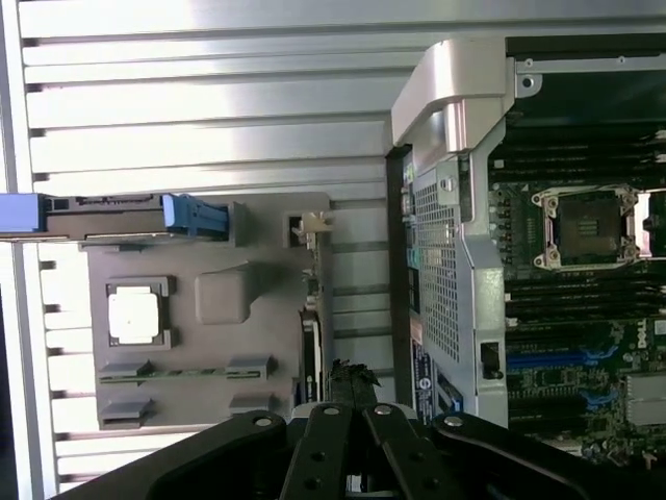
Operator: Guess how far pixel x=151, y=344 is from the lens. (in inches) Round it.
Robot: 14 inches
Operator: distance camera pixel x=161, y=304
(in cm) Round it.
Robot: 36 centimetres
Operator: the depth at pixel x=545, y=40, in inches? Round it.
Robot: 8 inches
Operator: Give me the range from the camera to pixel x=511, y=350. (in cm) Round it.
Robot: 37 centimetres
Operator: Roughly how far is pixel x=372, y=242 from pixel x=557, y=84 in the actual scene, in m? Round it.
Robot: 0.19 metres
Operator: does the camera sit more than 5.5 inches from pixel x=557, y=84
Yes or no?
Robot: Yes
